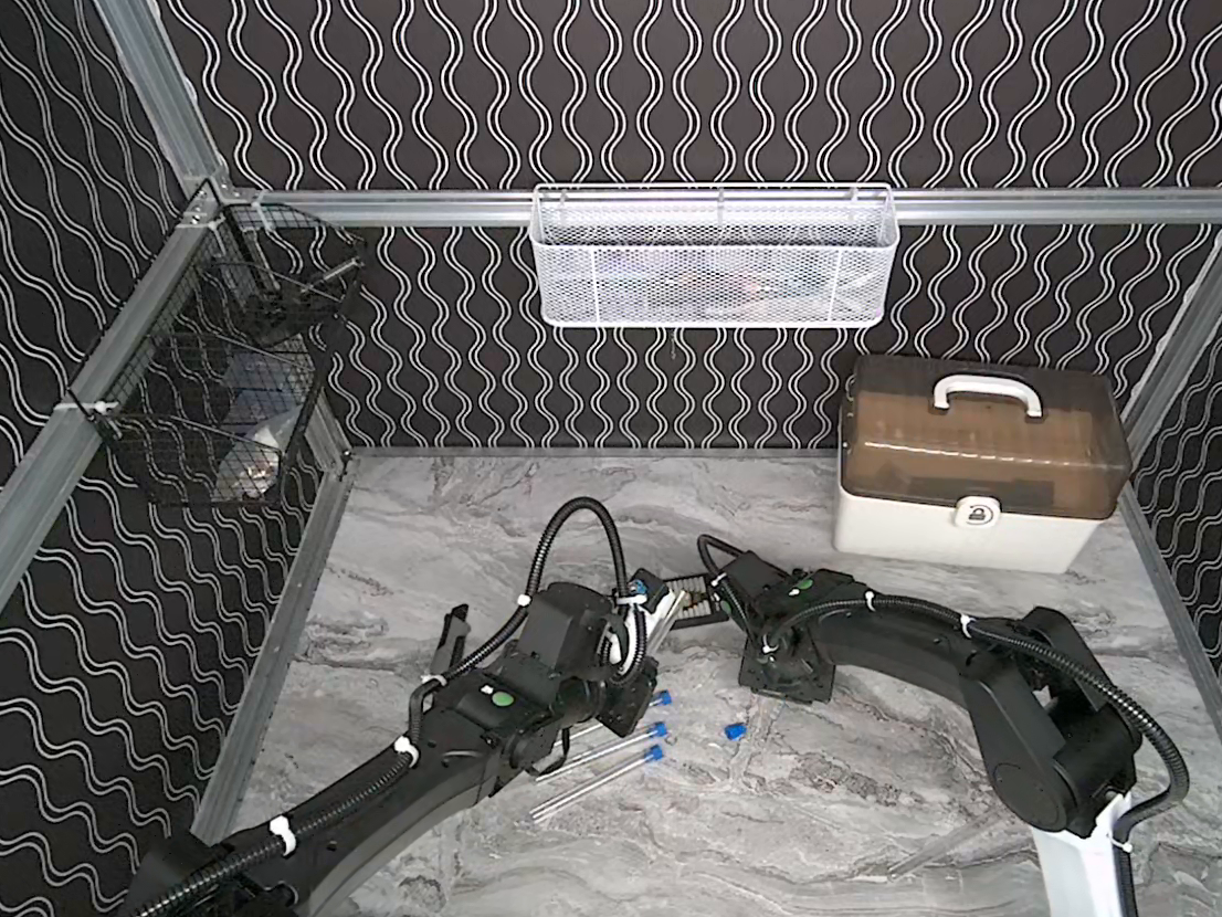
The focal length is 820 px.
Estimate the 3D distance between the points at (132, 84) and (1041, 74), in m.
0.933
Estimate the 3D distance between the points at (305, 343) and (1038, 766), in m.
1.025
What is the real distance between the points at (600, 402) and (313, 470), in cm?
44.3
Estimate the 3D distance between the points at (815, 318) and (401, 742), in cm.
64.4
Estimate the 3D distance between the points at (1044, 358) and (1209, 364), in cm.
19.8
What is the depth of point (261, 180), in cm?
94.4
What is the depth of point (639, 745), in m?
0.937
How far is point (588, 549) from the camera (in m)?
1.134
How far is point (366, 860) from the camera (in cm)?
49.6
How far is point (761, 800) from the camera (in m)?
0.906
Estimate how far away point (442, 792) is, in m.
0.545
